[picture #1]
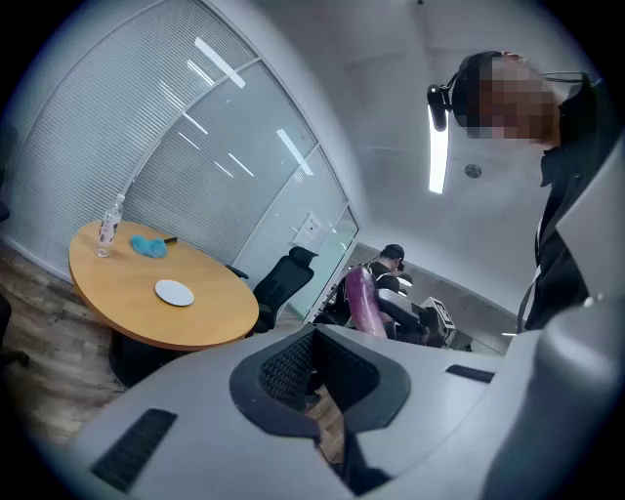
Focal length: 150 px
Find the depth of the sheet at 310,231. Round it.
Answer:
The image puts the sheet at 310,231 at a depth of 206 cm.
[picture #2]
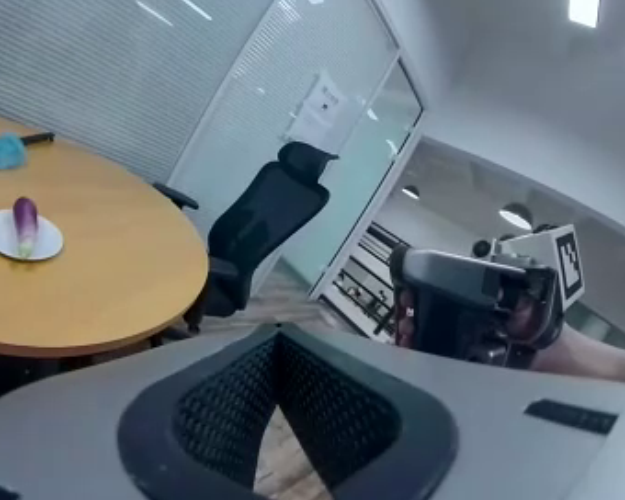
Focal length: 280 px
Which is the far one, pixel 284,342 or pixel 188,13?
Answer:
Between pixel 188,13 and pixel 284,342, the one that lies farther from the camera is pixel 188,13.
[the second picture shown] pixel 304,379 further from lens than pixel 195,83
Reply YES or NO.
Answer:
NO.
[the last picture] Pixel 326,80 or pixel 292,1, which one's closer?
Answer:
Weighing pixel 292,1 against pixel 326,80 for camera distance, the nearer is pixel 292,1.
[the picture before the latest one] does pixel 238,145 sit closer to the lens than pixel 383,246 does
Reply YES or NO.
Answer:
YES.
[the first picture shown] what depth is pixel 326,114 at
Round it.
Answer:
Pixel 326,114 has a depth from the camera of 147 cm.
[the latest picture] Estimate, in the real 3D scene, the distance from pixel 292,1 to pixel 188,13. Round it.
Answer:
From pixel 292,1 to pixel 188,13 it is 60 cm.
